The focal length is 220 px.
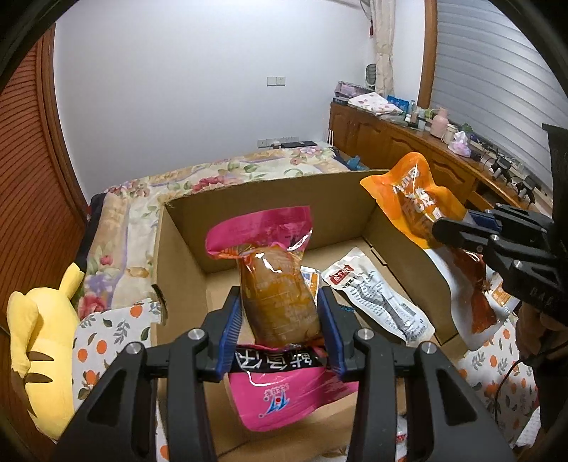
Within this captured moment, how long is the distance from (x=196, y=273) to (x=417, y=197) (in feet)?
0.800

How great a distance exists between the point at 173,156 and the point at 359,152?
165.0 centimetres

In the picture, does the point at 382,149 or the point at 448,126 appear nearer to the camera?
the point at 448,126

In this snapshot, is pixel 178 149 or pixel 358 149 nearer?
pixel 178 149

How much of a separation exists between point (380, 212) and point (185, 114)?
5.810ft

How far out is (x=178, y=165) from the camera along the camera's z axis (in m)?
1.733

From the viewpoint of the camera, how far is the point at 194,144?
1.670 m

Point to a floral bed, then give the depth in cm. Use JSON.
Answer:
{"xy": [198, 180], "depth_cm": 103.1}

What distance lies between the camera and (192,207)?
0.220 metres

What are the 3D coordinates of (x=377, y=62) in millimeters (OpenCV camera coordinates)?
(843, -1546, 1337)

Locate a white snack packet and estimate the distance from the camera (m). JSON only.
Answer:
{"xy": [376, 295], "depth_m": 0.256}

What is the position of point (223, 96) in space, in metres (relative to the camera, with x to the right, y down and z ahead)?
(-0.486, -1.156, 1.490)

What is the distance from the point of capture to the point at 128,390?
0.136 ft

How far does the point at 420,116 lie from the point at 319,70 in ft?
3.291

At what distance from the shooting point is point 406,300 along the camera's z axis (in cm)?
24.9

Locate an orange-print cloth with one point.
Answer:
(103,333)

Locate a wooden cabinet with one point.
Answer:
(408, 149)

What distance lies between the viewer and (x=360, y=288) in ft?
0.885

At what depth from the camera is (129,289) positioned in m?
0.502

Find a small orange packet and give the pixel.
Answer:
[310,278]

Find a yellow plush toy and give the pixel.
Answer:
(42,340)

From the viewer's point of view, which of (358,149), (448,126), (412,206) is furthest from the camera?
(358,149)

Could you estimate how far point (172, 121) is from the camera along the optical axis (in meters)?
1.450
